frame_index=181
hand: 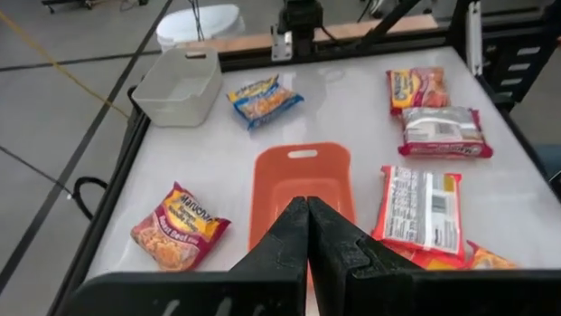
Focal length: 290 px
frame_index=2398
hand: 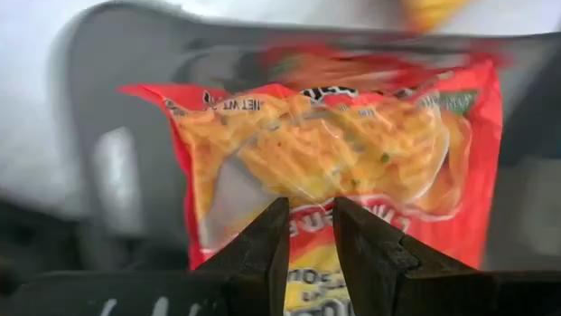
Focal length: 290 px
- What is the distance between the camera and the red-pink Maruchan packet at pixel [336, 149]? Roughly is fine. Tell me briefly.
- Approximately 10 cm.
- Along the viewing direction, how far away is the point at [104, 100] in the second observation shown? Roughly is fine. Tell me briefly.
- Maybe 16 cm.
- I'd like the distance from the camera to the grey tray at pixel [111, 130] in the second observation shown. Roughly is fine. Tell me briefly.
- Its depth is about 17 cm.
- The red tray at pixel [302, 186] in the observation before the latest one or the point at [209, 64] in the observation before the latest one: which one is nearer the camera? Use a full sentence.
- The closer one is the red tray at pixel [302, 186] in the observation before the latest one.
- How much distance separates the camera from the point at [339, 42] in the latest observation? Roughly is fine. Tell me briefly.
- It's roughly 17 cm from the lens.
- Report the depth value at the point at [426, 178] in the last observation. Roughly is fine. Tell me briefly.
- I'd say 11 cm.
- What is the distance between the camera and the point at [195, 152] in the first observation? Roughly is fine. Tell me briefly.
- The depth is 59 cm.
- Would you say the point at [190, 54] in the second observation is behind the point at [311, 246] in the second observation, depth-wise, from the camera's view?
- Yes.
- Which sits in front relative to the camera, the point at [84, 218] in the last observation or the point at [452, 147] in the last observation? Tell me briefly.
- The point at [452, 147] in the last observation is closer.
